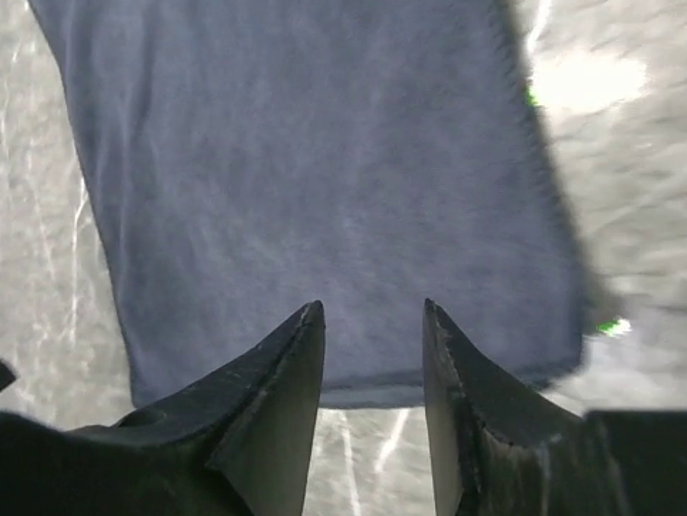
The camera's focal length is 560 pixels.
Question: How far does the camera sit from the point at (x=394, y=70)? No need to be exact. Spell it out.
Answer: two hundred sixteen millimetres

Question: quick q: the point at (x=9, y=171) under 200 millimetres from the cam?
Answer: no

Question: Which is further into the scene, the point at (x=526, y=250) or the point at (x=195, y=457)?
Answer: the point at (x=526, y=250)

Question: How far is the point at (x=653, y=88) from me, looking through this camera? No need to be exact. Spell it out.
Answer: one hundred sixty-three millimetres

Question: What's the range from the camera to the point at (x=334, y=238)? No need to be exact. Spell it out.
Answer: two hundred fifty millimetres

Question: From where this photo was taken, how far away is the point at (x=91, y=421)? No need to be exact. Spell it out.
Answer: four hundred fifty-five millimetres

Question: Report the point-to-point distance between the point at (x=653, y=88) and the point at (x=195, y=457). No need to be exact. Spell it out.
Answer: one hundred sixty-nine millimetres

